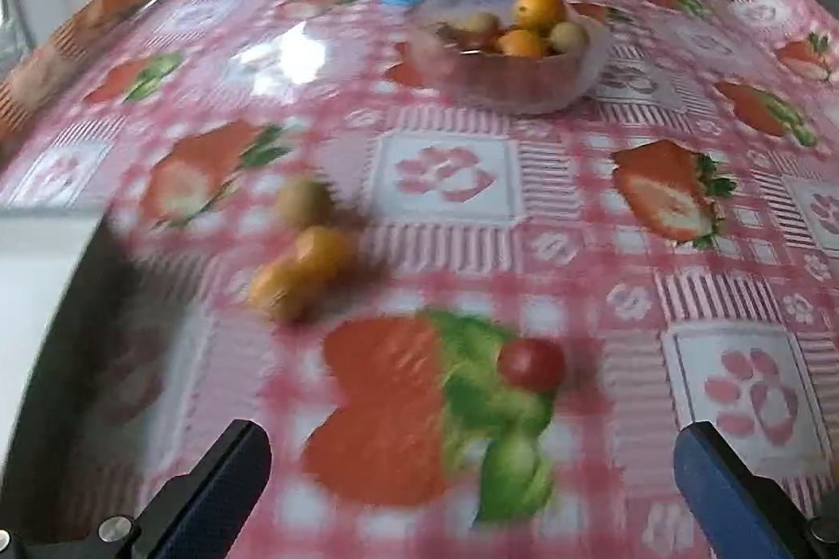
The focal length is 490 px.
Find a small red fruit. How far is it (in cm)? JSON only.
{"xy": [535, 365], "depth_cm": 16.7}
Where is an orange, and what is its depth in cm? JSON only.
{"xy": [539, 9], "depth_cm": 27.5}
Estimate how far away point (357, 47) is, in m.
0.322
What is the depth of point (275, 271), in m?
0.169
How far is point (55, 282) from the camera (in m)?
0.174
